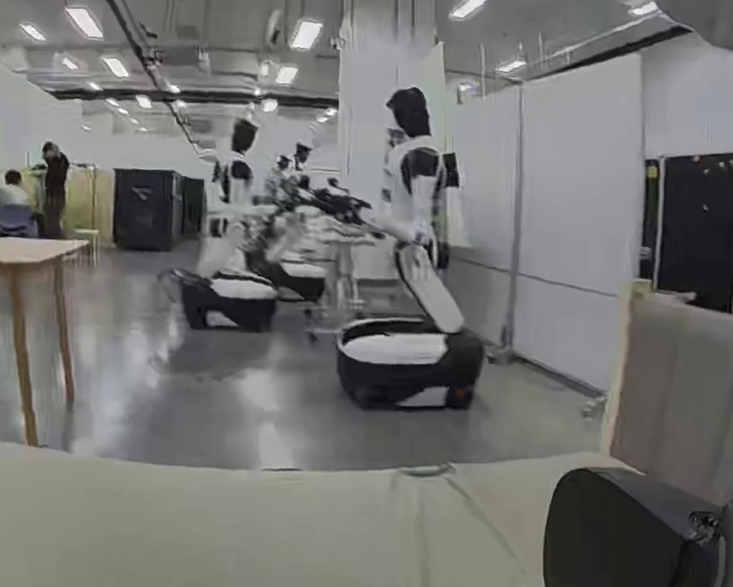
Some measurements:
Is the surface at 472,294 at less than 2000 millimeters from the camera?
No.
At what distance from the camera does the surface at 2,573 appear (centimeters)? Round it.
50
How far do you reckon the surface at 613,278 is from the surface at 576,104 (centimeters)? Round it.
99
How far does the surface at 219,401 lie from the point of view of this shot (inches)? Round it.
96
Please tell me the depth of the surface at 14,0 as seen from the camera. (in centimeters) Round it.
615
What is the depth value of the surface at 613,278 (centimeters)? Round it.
255
